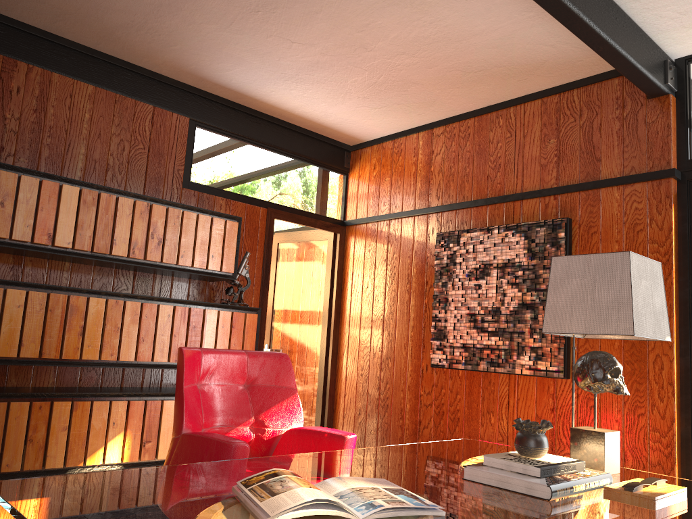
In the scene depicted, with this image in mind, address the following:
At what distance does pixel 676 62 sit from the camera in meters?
3.09

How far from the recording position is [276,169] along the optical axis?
4291 mm

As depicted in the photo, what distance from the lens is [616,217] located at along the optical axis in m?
3.13

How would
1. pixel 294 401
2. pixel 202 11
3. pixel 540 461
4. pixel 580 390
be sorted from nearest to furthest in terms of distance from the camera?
pixel 540 461 → pixel 294 401 → pixel 202 11 → pixel 580 390

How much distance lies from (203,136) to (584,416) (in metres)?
2.82

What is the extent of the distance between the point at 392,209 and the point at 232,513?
10.7 feet

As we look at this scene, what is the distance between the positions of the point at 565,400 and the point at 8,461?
108 inches

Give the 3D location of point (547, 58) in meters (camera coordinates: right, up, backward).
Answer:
(1.06, 1.06, -3.17)

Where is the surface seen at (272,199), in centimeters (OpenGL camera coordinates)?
(-52, 43, -425)

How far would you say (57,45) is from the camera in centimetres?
329

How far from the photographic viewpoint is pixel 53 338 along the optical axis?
9.47ft

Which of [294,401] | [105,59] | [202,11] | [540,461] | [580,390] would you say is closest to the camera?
[540,461]

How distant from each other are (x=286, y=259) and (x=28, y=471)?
2.58m

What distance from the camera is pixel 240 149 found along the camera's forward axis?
4.09 m

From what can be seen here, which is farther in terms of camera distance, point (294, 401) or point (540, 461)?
point (294, 401)

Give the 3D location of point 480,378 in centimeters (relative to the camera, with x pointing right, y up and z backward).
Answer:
(81, -71, -359)

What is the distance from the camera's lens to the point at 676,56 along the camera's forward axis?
3.06 m

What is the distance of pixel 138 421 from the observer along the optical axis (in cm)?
315

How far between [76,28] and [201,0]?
2.72ft

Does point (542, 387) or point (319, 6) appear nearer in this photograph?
point (319, 6)

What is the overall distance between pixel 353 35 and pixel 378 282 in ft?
6.02

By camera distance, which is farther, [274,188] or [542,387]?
[274,188]

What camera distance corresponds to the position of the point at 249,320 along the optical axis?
3655mm
